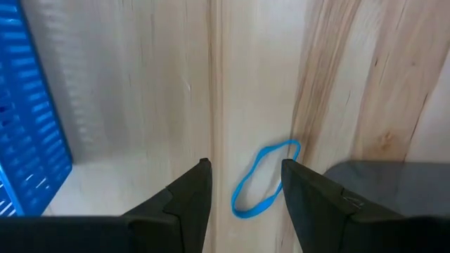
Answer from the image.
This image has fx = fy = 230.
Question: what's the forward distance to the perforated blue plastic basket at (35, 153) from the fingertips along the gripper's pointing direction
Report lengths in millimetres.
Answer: 26

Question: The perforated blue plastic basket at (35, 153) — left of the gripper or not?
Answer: Yes

